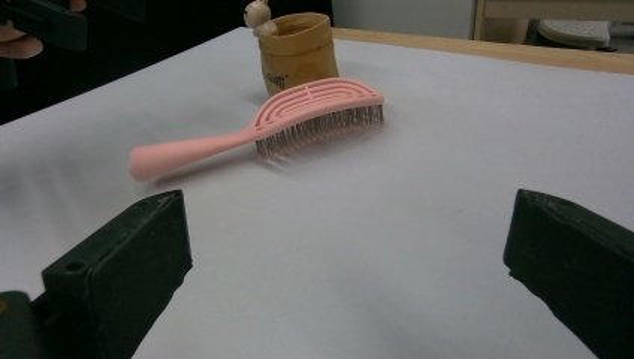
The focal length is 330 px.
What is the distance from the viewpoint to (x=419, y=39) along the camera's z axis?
1.574ft

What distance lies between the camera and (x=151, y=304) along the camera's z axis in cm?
7.7

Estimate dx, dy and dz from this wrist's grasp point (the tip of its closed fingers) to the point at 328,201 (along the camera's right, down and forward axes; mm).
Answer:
(0, 7, 119)

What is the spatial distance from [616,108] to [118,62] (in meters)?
1.42

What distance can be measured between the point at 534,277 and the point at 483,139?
0.675 feet

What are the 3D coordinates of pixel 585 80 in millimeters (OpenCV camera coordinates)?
(241, -90, 288)

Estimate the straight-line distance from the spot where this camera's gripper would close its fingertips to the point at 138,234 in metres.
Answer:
0.06

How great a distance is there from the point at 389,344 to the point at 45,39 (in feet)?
0.91

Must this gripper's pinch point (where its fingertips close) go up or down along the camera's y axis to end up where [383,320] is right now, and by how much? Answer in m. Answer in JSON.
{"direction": "down", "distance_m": 0.061}

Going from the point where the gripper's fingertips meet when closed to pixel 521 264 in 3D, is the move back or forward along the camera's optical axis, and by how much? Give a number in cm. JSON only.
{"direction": "back", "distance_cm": 4.0}

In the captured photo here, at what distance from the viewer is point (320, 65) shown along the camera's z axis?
0.32 metres

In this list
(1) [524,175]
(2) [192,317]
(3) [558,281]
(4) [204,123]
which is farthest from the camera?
(4) [204,123]

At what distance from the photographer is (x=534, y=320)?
14.6 cm

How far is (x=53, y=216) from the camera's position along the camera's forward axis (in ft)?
0.92

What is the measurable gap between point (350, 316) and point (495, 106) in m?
0.23

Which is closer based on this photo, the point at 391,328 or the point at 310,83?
the point at 391,328

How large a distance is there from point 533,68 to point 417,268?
27.0 cm

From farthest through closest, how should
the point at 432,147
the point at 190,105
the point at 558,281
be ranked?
the point at 190,105, the point at 432,147, the point at 558,281

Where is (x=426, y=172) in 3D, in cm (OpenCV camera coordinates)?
(8.0, -0.5, 23.4)

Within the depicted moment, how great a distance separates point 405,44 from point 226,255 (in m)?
0.40

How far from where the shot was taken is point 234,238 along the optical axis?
0.22m

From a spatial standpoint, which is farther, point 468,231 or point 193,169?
point 193,169

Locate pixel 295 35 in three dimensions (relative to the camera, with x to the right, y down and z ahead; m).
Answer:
(-0.018, -0.131, 0.292)

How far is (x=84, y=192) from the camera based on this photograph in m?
0.30

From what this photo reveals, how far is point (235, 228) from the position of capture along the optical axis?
0.23 meters

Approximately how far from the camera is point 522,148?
0.23 metres

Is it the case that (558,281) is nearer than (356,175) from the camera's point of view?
Yes
